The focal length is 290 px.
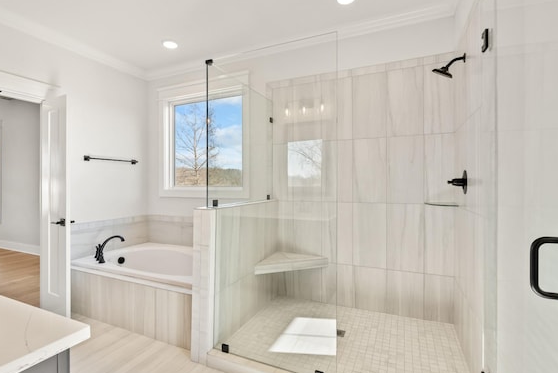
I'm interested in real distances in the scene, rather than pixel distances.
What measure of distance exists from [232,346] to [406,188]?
1.78 meters

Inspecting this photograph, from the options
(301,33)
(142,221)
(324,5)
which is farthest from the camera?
(142,221)

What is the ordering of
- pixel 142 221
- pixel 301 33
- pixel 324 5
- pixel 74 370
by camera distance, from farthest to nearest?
pixel 142 221 > pixel 301 33 > pixel 324 5 > pixel 74 370

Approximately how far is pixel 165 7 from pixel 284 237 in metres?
1.96

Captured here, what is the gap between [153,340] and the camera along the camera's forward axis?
2177mm

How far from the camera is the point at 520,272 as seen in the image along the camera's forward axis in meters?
1.04

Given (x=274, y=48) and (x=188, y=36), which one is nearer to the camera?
(x=274, y=48)

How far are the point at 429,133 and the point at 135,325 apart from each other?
277 cm

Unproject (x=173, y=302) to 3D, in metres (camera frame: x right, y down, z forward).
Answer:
(-0.79, 0.86, 2.13)

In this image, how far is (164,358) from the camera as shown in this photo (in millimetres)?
1966

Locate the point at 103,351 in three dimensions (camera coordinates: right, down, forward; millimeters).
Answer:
(-1241, 1163, 2003)

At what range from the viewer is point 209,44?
2.80m

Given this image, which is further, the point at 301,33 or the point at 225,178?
the point at 301,33

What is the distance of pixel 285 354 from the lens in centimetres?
182

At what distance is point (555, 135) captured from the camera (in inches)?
31.9

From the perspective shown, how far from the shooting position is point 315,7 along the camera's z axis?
2.27 m

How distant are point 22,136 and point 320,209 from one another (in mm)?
4760

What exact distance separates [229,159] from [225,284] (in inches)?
34.7

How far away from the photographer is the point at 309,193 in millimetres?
1919

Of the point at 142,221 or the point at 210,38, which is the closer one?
the point at 210,38

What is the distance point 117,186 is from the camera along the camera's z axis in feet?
10.2

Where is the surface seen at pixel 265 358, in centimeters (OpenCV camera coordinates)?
(-9, 108, 184)

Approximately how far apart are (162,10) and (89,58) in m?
1.16
